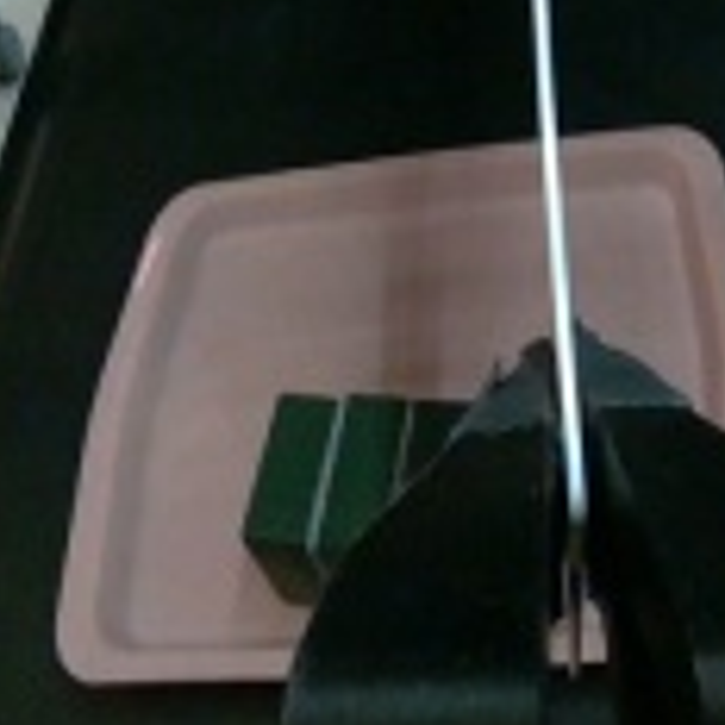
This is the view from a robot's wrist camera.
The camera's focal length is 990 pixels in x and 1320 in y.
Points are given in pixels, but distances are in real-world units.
I'd like to know the distance between pixel x=65, y=253 and pixel x=440, y=78. Reply in plain English.
Straight-line distance, pixel x=65, y=253 to pixel x=440, y=78: 189 millimetres.

Is it pixel x=503, y=471 or the pink board at x=221, y=340 that's closer to the camera? Reply in plain English.
In the comparison between pixel x=503, y=471 and the pink board at x=221, y=340, the closer to the camera is pixel x=503, y=471.

nearer the camera? pixel x=115, y=71 or pixel x=440, y=78
Reply in plain English.
Measured from the camera, the closer of pixel x=115, y=71 and pixel x=440, y=78 is pixel x=440, y=78.

Which is more close to camera, pixel x=190, y=540 or pixel x=71, y=315? Reply in plain English.
In this photo, of pixel x=190, y=540 and pixel x=71, y=315, the one closer to the camera is pixel x=190, y=540.

